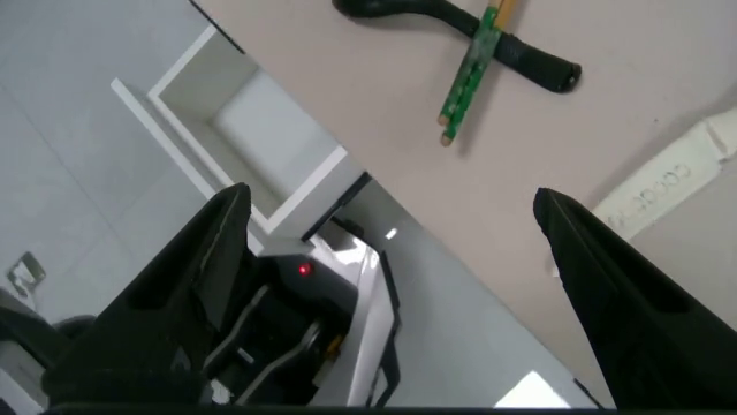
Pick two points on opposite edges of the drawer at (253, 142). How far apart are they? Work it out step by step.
Physical size ≈ 35.1 cm
Edges: (173, 65), (324, 211)
Size in pixels = √((324 - 173)² + (211 - 65)²) = 210 px
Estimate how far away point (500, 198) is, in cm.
22.6
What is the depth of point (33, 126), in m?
1.324
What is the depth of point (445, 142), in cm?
21.2
